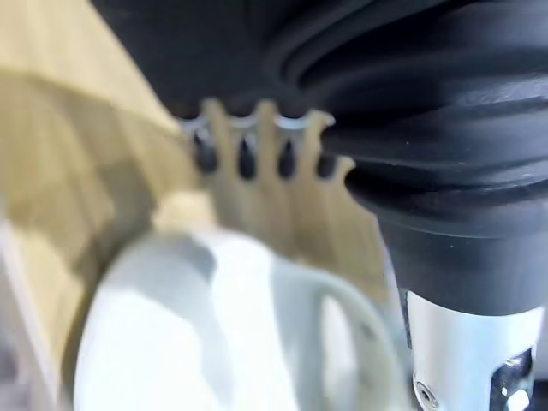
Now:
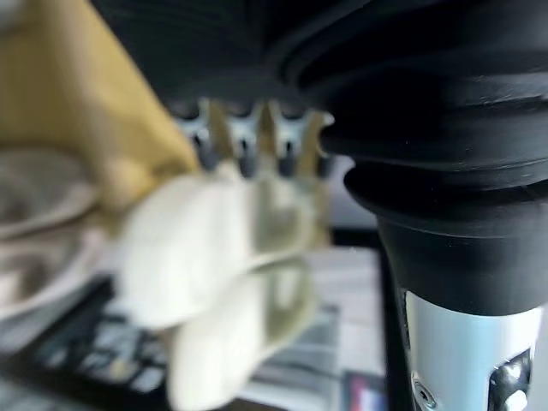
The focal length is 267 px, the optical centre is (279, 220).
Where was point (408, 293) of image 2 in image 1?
on the gripper
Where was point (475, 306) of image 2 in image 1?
on the gripper
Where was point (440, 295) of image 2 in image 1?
on the gripper
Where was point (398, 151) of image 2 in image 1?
on the gripper
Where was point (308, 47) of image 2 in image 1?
on the gripper
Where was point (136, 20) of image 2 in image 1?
on the gripper
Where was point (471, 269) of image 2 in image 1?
on the gripper
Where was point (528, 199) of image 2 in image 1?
on the gripper
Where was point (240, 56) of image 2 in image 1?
on the gripper
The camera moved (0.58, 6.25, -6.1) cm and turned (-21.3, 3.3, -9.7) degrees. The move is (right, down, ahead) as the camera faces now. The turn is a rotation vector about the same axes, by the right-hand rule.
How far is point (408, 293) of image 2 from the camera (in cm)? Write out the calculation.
In image 1: it moves with the camera, so can't triangulate
Depth ≈ 10.0 cm
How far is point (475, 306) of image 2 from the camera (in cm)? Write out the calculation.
In image 1: it moves with the camera, so can't triangulate
Depth ≈ 8.4 cm
